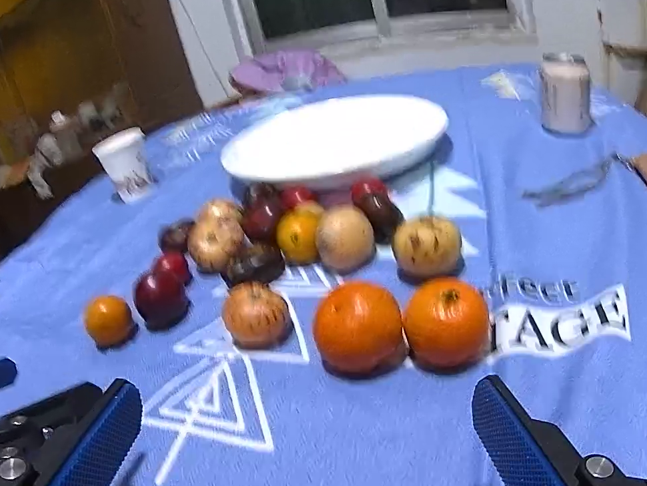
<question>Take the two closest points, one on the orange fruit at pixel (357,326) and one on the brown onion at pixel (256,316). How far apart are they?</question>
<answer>around 32 millimetres</answer>
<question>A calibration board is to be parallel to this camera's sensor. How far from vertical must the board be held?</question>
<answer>around 32 degrees</answer>
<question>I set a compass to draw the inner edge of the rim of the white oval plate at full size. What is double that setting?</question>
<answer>around 246 millimetres</answer>
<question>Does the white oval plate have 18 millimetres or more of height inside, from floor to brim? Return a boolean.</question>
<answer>true</answer>
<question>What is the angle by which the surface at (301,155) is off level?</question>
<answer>around 3 degrees</answer>
